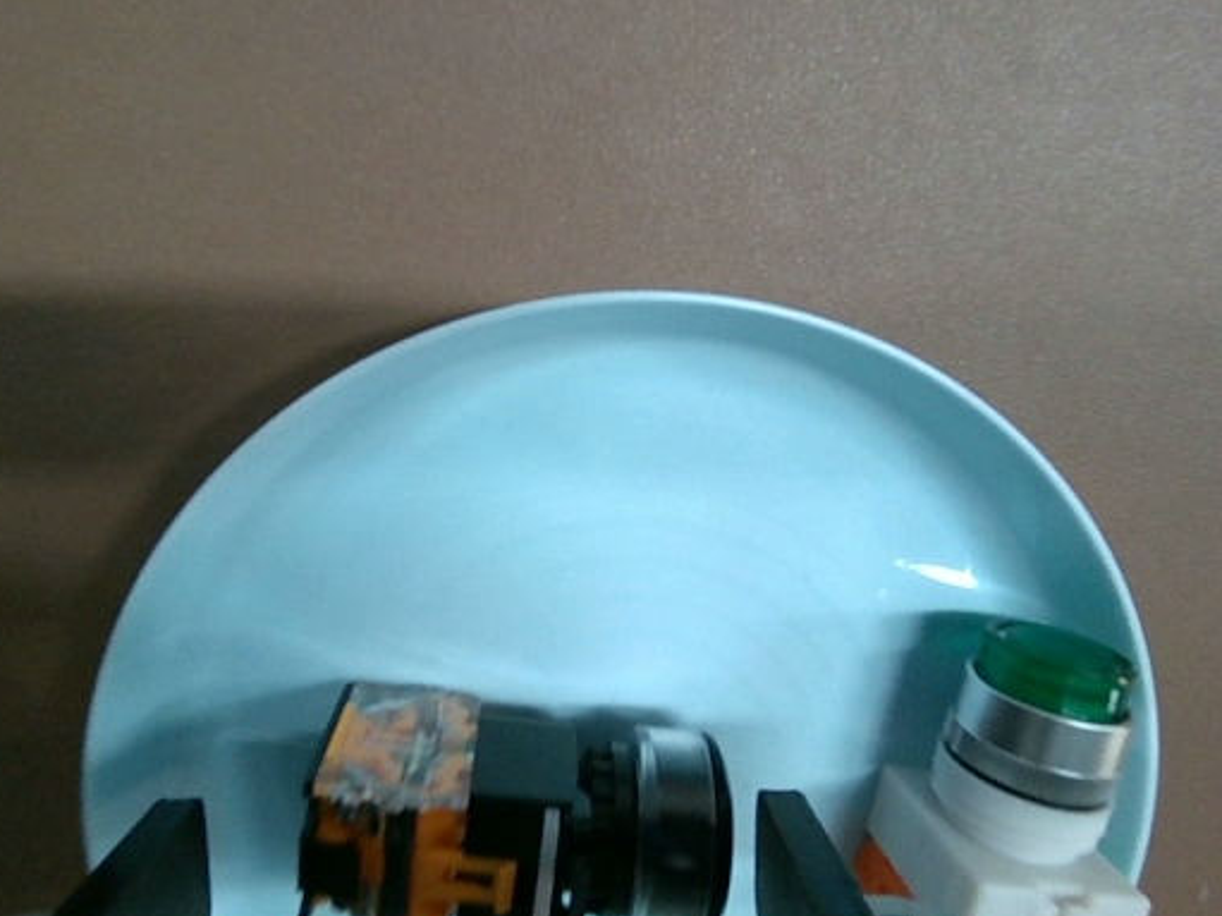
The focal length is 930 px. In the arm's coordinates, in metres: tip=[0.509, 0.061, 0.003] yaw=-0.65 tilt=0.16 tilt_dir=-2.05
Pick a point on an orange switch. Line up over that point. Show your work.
Orange switch: at (515, 833)
Spot straight below the gripper: (488, 815)
Offset right in the picture: about 0.005 m
Offset up in the picture: about 0.012 m
Picture right, in the arm's axes = (cos(yaw), sin(yaw)) = (cos(-0.65), sin(-0.65)) = (0.796, -0.605)
Picture up, in the arm's axes = (-sin(yaw), cos(yaw)) = (0.605, 0.796)
Move = offset right * picture right + offset up * picture up = 0.005 * (0.796, -0.605) + 0.012 * (0.605, 0.796) = (0.011, 0.007) m
Target = tip + move = (0.509, 0.061) + (0.011, 0.007) = (0.520, 0.068) m
Distance to move = sqrt(0.011^2 + 0.007^2) = 0.013 m
Lined up before moving (within 0.02 m)? 0.013 < 0.02, so yes
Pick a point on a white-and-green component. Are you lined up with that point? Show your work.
White-and-green component: at (1017, 778)
Spot straight below the gripper: (488, 815)
Offset right in the picture: about 0.086 m
Offset up in the picture: about 0.013 m
Picture right, in the arm's axes = (cos(yaw), sin(yaw)) = (cos(-0.65), sin(-0.65)) = (0.796, -0.605)
Picture up, in the arm's axes = (-sin(yaw), cos(yaw)) = (0.605, 0.796)
Move = offset right * picture right + offset up * picture up = 0.086 * (0.796, -0.605) + 0.013 * (0.605, 0.796) = (0.076, -0.042) m
Target = tip + move = (0.509, 0.061) + (0.076, -0.042) = (0.585, 0.019) m
Distance to move = sqrt(0.076^2 + (-0.042)^2) = 0.087 m
Lined up (within 0.02 m)? 0.087 >= 0.02, so no
